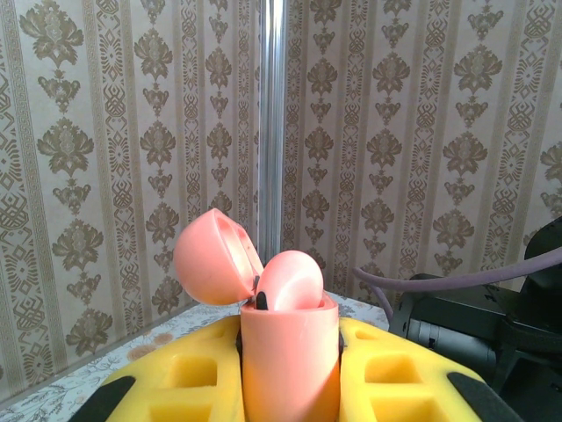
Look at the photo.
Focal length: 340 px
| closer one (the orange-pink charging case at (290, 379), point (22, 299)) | The orange-pink charging case at (290, 379) |
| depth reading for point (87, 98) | 0.46 meters |
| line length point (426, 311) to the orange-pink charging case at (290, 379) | 0.17 meters |
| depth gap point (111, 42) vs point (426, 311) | 0.26 meters |
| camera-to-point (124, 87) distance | 0.49 meters |
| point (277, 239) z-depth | 0.83 meters |
